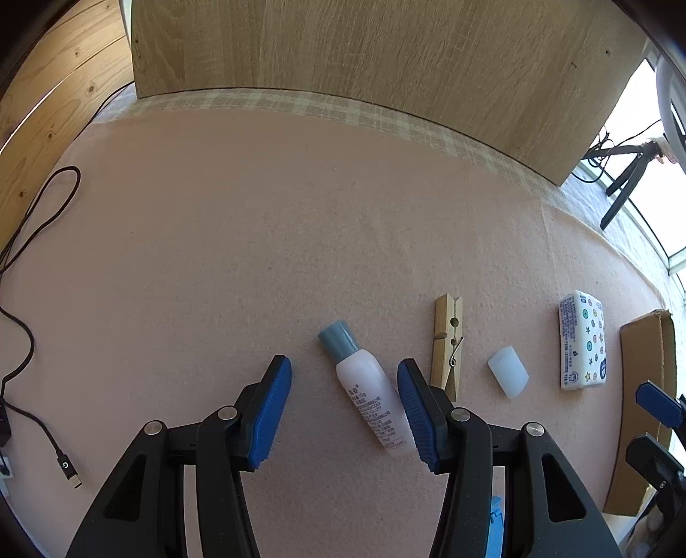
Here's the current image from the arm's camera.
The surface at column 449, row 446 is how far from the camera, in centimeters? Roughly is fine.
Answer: 7 centimeters
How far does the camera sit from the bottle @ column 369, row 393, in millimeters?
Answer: 110 millimeters
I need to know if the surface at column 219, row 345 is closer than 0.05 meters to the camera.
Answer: no
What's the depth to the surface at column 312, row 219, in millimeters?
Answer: 155 millimeters
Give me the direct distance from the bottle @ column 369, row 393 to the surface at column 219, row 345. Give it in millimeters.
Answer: 77 millimeters
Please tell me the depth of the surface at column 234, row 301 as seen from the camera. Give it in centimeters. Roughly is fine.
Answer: 13 centimeters
